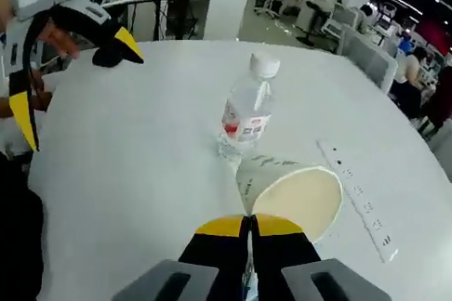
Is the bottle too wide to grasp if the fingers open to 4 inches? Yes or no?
no
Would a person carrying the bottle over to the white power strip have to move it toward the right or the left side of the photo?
right
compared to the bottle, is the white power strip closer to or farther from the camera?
farther
